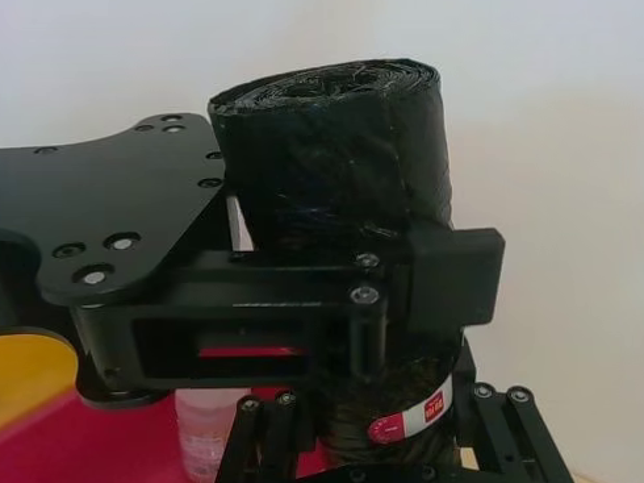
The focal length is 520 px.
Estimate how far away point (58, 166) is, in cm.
11.4
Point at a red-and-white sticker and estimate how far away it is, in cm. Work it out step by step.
Position in the image: (414, 419)
Opposite edges: (372, 441), (452, 393)
Apparent size = √((452 - 372)² + (441 - 393)²) = 93 px
True size ≈ 2.5 cm
Depth = focal length × true size / apparent size = 520 × 2.5 / 93 = 14.0 cm
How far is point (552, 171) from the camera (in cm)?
27.4
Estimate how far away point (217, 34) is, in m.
0.362
